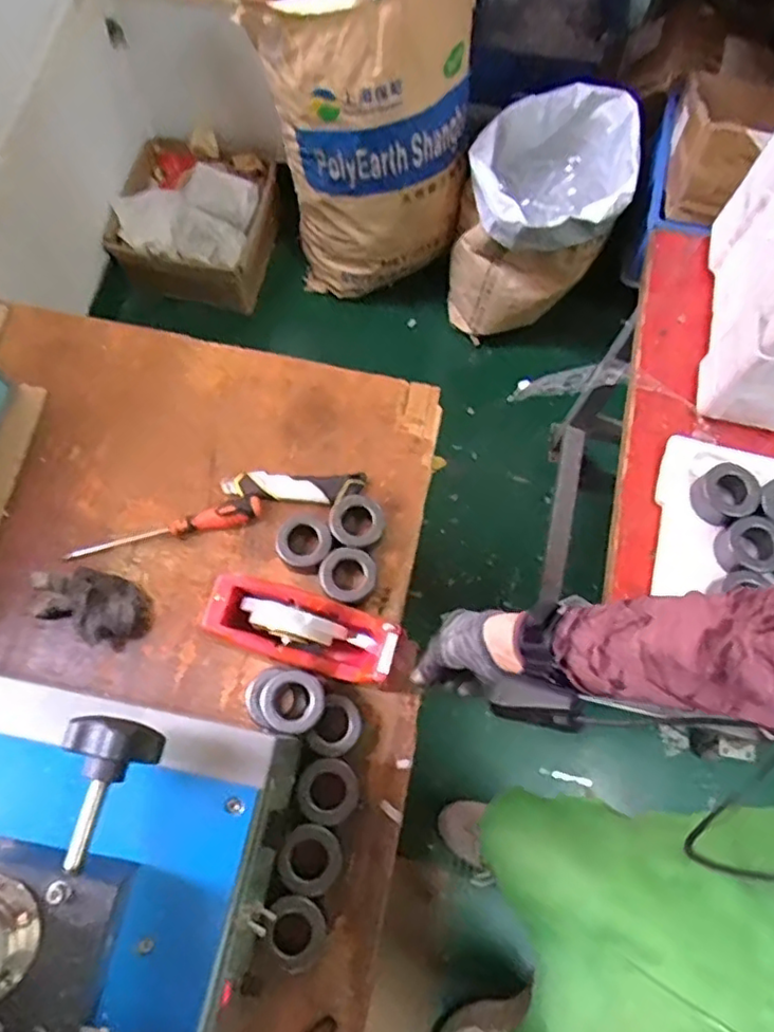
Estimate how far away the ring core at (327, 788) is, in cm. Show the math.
Opposite edges: (327, 757), (327, 827)
Actual size across the line of sight ≈ 7.0 cm
Size in the image = 827 - 757 = 70 px
Focal length ≈ 660 px
Depth = focal length × actual size / size in the image = 660 × 7.0 / 70 = 66.0 cm
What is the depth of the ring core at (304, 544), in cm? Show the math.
Opposite edges: (304, 515), (304, 573)
Actual size across the line of sight ≈ 6.5 cm
Size in the image = 573 - 515 = 58 px
Depth = focal length × actual size / size in the image = 660 × 6.5 / 58 = 74.0 cm
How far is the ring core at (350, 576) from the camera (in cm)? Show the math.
Opposite edges: (317, 576), (377, 576)
Actual size across the line of sight ≈ 6.6 cm
Size in the image = 377 - 317 = 60 px
Depth = focal length × actual size / size in the image = 660 × 6.6 / 60 = 72.6 cm
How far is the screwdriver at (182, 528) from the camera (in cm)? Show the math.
Opposite edges: (64, 560), (260, 497)
Actual size across the line of sight ≈ 23.2 cm
Size in the image = √((260 - 64)² + (560 - 497)²) = 206 px
Depth = focal length × actual size / size in the image = 660 × 23.2 / 206 = 74.3 cm
